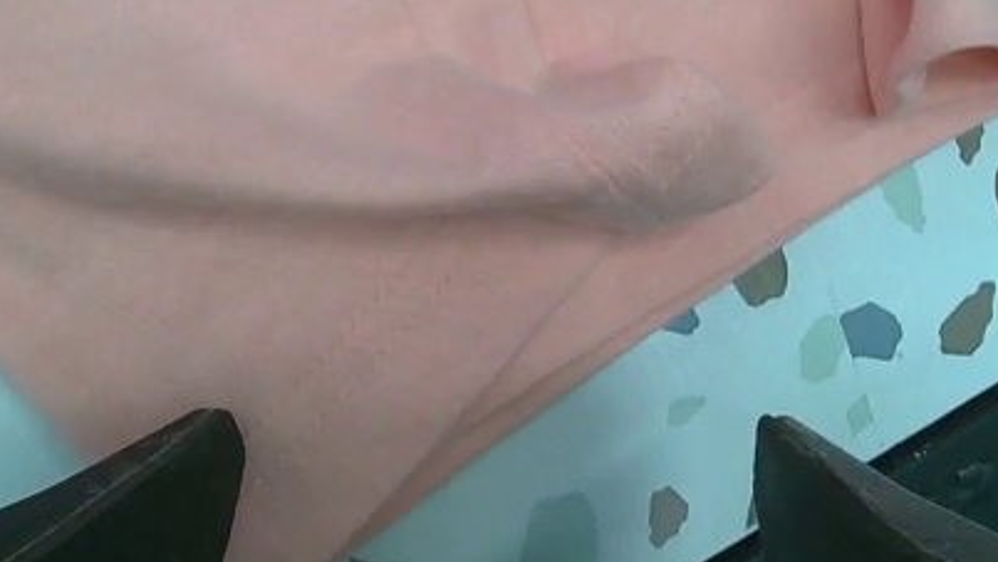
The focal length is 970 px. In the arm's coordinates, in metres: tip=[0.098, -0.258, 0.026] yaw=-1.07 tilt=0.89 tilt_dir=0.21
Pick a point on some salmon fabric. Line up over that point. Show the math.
Salmon fabric: at (313, 58)
Spot straight below the gripper: (459, 424)
Gap right in the image ≈ -0.025 m
Gap up in the image ≈ 0.060 m
Image right, in the arm's axes = (cos(yaw), sin(yaw)) = (cos(-1.07), sin(-1.07)) = (0.480, -0.877)
Image up, in the arm's axes = (-sin(yaw), cos(yaw)) = (0.877, 0.480)
Move = gap right × image right + gap up × image up = -0.025 × (0.480, -0.877) + 0.060 × (0.877, 0.480) = (0.041, 0.051) m
Goal = tip + move = (0.098, -0.258) + (0.041, 0.051) = (0.139, -0.207) m
Length of the move = √(0.041² + 0.051²) = 0.065 m
Lined up before moving (within 0.02 m)? 0.065 ≥ 0.02, so no
